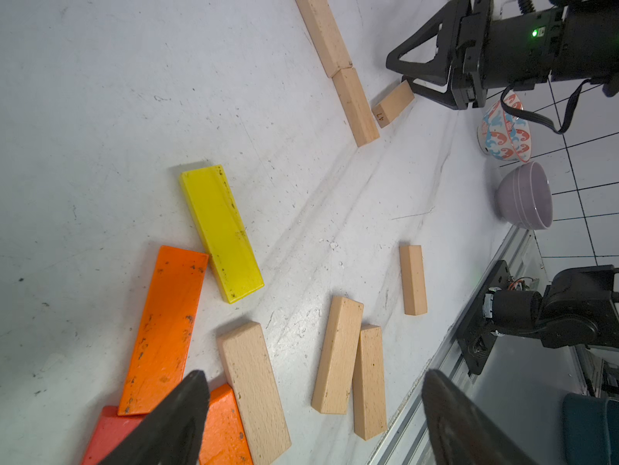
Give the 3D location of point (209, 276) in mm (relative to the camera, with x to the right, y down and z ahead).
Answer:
(-71, 30, 186)

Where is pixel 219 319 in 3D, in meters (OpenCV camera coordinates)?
(-0.064, 0.058, 0.186)

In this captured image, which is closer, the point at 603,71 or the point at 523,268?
the point at 603,71

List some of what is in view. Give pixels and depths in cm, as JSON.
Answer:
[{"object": "purple bowl", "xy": [524, 197], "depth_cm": 43.9}, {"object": "patterned bowl", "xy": [504, 129], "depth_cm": 42.8}, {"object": "yellow block", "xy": [223, 233], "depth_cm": 18.1}]

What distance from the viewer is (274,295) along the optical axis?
0.700 feet

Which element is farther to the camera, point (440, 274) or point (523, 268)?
point (523, 268)

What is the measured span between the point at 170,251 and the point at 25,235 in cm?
6.8

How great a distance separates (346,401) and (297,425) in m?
0.04

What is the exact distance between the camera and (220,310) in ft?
0.61

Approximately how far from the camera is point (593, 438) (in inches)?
19.31

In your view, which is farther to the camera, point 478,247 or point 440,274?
point 478,247

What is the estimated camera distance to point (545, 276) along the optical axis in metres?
0.61

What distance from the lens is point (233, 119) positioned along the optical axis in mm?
211

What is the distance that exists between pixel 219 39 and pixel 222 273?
17.7 cm

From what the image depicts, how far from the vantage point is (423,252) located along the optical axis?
0.34 metres

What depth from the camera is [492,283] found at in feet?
1.39

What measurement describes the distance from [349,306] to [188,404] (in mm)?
175

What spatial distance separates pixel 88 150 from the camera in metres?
0.16
